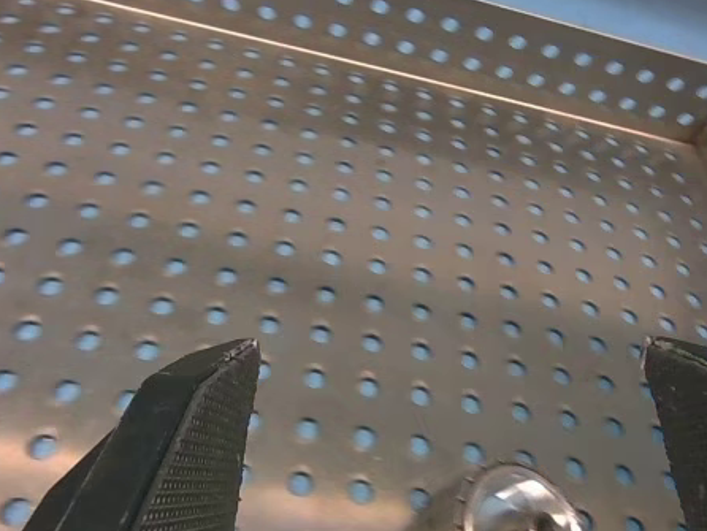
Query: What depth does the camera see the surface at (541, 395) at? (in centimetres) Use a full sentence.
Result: The surface at (541, 395) is at a depth of 20.7 cm.
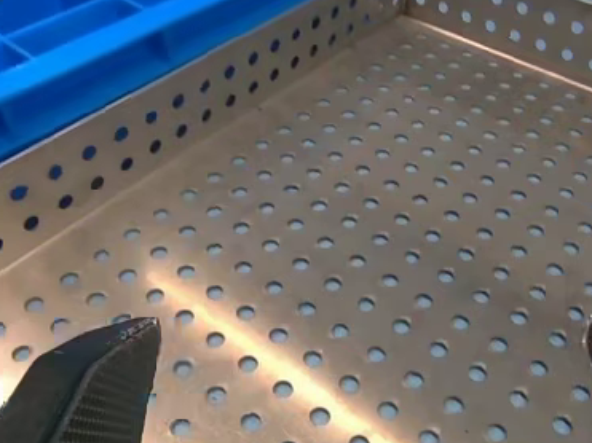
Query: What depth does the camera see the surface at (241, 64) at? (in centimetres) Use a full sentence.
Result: The surface at (241, 64) is at a depth of 32.3 cm.
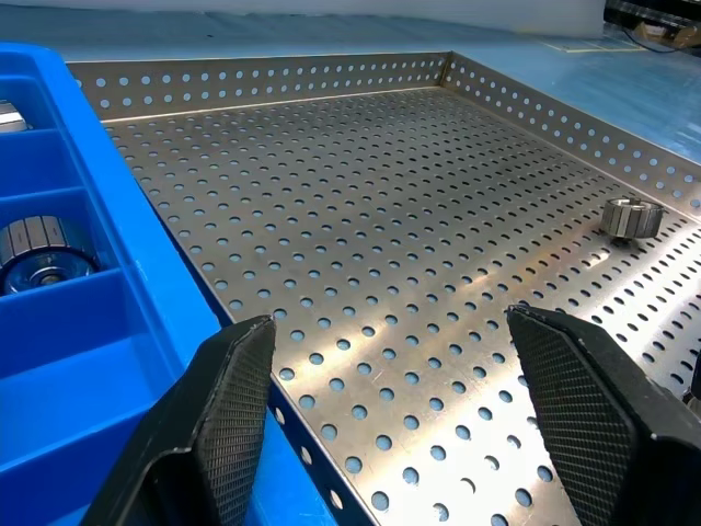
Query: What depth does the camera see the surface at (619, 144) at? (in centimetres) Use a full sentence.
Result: The surface at (619, 144) is at a depth of 39.7 cm.
